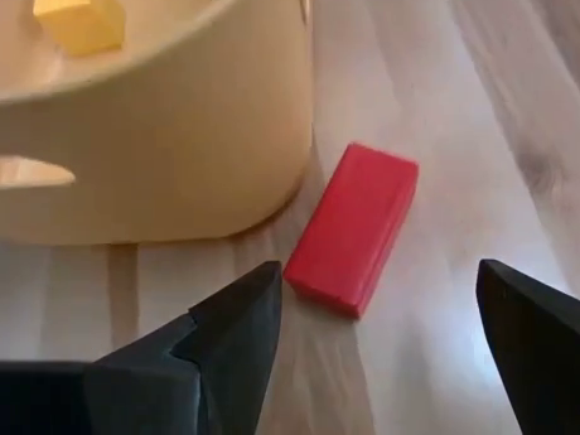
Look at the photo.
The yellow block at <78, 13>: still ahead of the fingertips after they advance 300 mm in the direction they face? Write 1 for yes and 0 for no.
0
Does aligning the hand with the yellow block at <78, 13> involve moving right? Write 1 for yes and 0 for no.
0
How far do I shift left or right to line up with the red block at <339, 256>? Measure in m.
left by 0.010 m
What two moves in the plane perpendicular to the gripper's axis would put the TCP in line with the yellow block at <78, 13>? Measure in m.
left by 0.147 m, then up by 0.078 m
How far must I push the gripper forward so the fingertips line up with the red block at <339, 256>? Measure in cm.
3.6 cm
